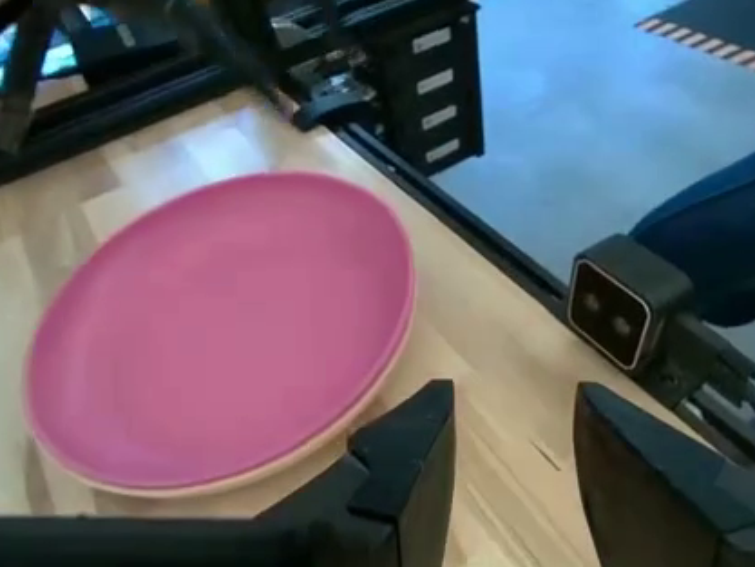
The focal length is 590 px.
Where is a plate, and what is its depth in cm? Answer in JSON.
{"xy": [221, 323], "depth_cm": 33.2}
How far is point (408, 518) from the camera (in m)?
0.066
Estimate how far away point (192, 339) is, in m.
0.326
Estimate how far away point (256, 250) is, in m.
0.364
